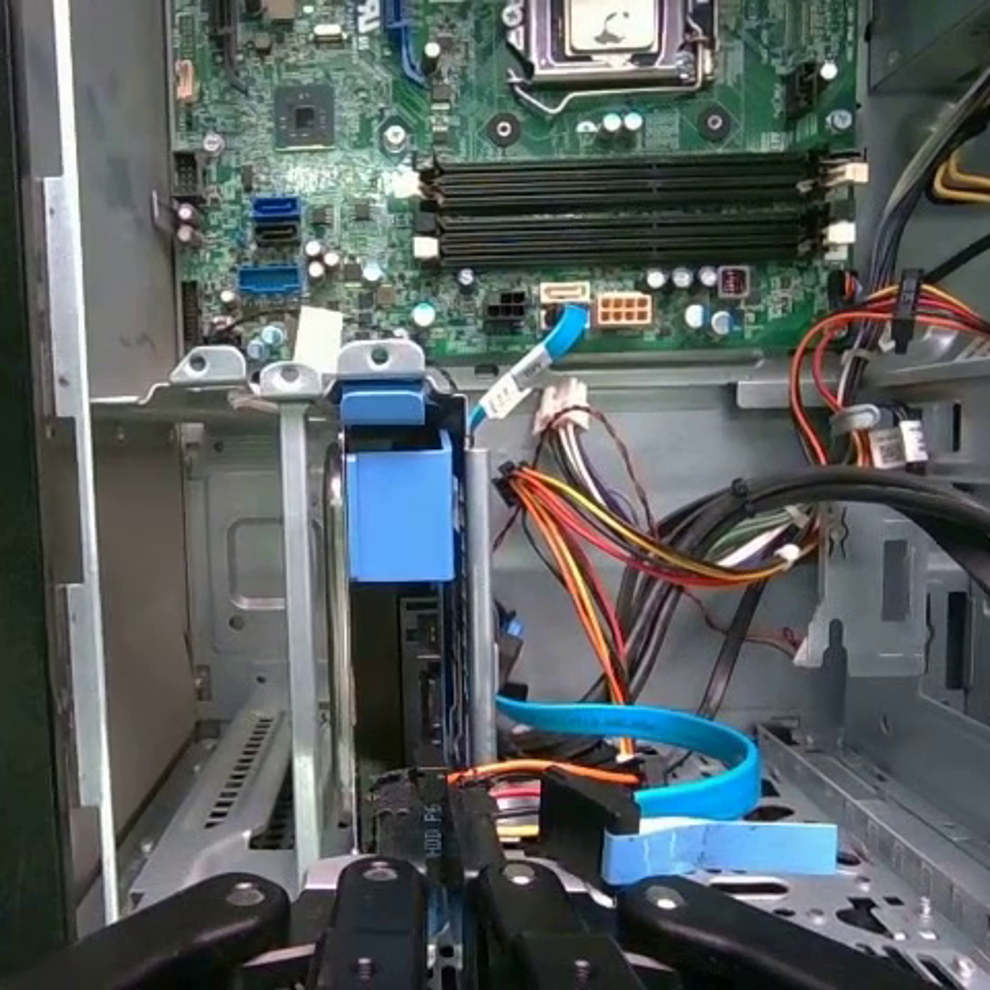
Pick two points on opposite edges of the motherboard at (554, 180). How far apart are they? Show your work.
True size ≈ 24.1 cm
Edge pixels: (174, 180), (863, 180)
Size in the image = 863 − 174 = 689 px
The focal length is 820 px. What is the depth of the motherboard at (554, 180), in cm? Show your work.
Distance from the camera = focal length × true size / size in the image = 820 × 24.1 / 689 = 28.7 cm
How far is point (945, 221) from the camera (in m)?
0.302
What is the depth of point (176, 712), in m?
0.289
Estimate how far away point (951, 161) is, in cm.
27.1
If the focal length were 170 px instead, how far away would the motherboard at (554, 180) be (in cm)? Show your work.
Distance from the camera = focal length × true size / size in the image = 170 × 24.1 / 689 = 5.9 cm
